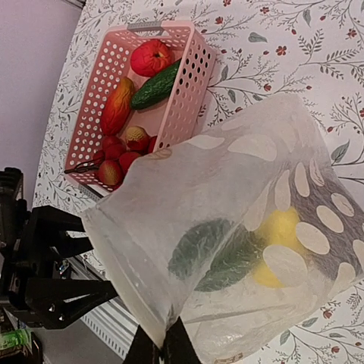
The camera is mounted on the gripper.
Depth aside, aligning with the pink slotted basket @ x=198, y=72 needs a move of 2.3 inches to the right and 3.2 inches up.
Measured along the approach axis, the fingertips are short of the pink slotted basket @ x=198, y=72 by 12.4 inches.
The TCP must translate sideways to align with the red round fruit @ x=151, y=57, by 0.4 inches to the left.
Compared with the fingertips, the red-orange pepper @ x=117, y=106 sits off to the side by 2.8 inches to the left.
In the pointing direction, the distance still to close between the jaws and the green cucumber @ x=156, y=85 is 14.0 inches.
In the wrist camera image, the vertical offset of the red round fruit @ x=151, y=57 from the gripper's pointing line is 4.1 inches up.
To bring the jaws onto the green cucumber @ x=156, y=85 vertically in the wrist view, the gripper should travel 2.3 inches up.
